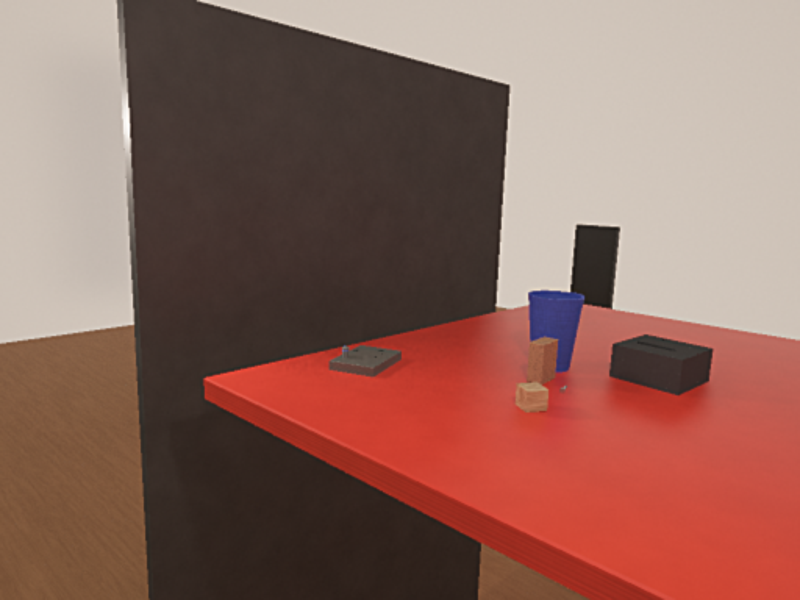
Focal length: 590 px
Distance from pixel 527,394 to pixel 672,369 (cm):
21.9
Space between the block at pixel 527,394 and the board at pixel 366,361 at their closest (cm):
19.2
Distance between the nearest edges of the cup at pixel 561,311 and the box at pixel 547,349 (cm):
1.5
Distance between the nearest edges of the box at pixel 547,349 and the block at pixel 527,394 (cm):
7.0
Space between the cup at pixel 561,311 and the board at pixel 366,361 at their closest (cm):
18.7
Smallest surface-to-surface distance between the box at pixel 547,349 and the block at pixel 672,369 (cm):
8.1
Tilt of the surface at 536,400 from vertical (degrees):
0
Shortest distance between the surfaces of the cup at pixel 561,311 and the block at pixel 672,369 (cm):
4.9
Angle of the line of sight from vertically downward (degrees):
79
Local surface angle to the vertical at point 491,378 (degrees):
90
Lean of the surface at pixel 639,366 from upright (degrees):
0
